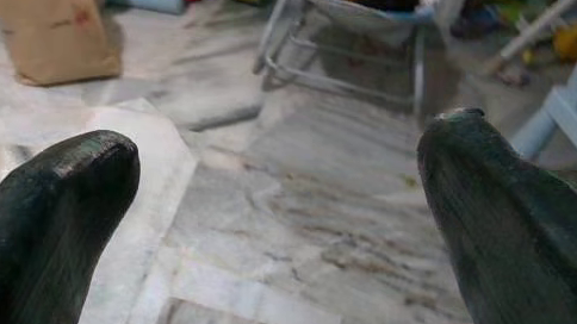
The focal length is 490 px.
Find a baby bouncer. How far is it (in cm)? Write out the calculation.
Position in the image: (394, 30)
Endpoints: (273, 13), (424, 52)
Size in the image = √((424 - 273)² + (52 - 13)²) = 156 px
Actual size ≈ 38.2 cm
Depth = focal length · actual size / size in the image = 490 · 38.2 / 156 = 120.0 cm
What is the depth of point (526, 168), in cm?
7.5
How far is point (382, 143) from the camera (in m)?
1.225
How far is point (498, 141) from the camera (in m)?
0.085
